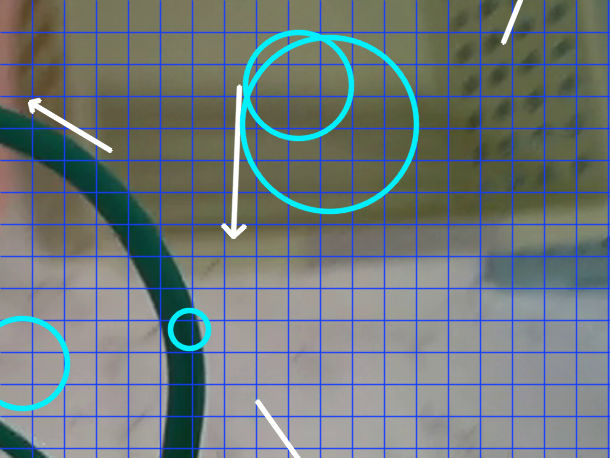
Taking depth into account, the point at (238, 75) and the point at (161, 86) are 35 millimetres apart.
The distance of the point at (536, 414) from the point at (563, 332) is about 43 millimetres.
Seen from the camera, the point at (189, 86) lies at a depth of 325 millimetres.
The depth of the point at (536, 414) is 404 millimetres.
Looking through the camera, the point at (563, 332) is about 421 millimetres away.
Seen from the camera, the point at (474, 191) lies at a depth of 378 millimetres.
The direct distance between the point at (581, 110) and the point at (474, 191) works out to 59 millimetres.
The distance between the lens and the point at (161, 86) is 319 millimetres.
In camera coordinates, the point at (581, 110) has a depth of 337 millimetres.
